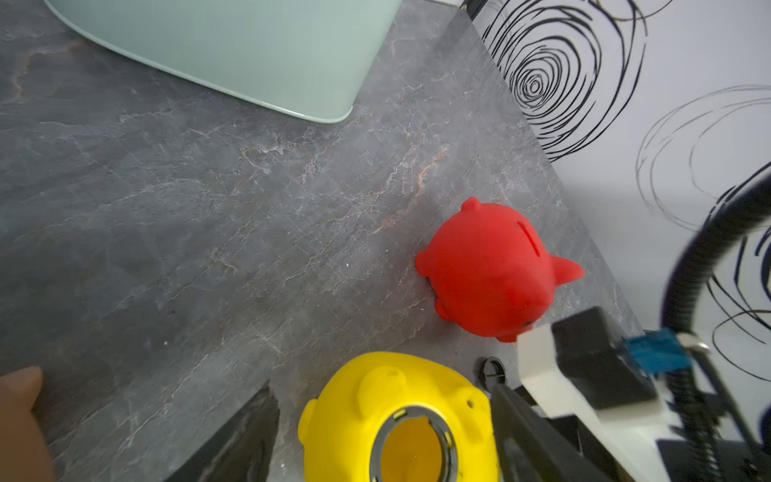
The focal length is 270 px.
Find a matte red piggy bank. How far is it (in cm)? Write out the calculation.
Location: (494, 273)
Edges: (450, 320), (532, 227)
Span in pixels = √((532 − 450)² + (320 − 227)²) = 124 px
Actual span ≈ 10.6 cm
Distance = focal length × actual span / span in pixels = 270 × 10.6 / 124 = 23.1 cm
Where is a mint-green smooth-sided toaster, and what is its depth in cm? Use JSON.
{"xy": [287, 54], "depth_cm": 20.0}
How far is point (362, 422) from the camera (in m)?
0.133
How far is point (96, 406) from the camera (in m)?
0.150
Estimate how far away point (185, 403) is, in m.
0.167
